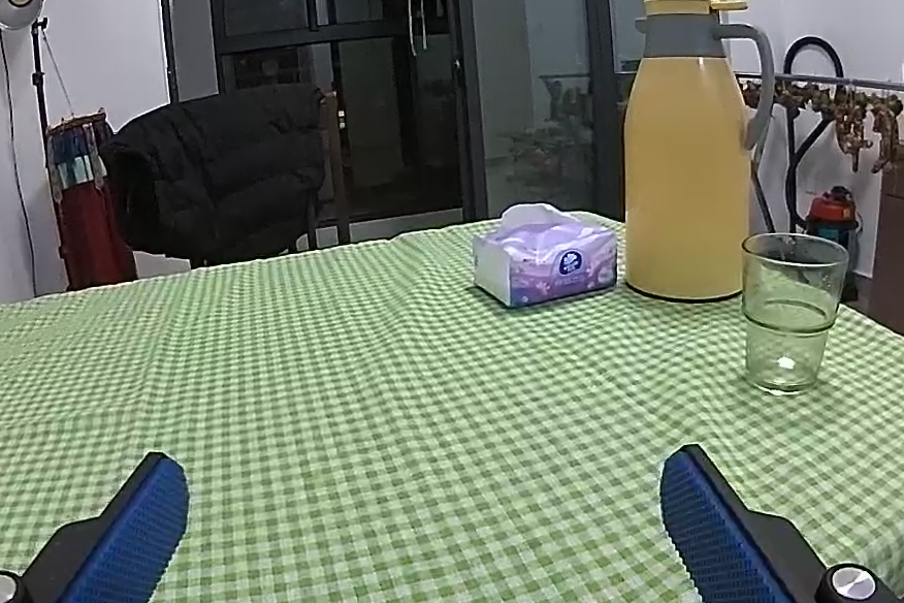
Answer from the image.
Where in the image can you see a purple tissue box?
(542, 266)

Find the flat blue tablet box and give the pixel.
I don't see the flat blue tablet box anywhere in the frame.

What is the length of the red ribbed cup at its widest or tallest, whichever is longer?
I don't see a red ribbed cup.

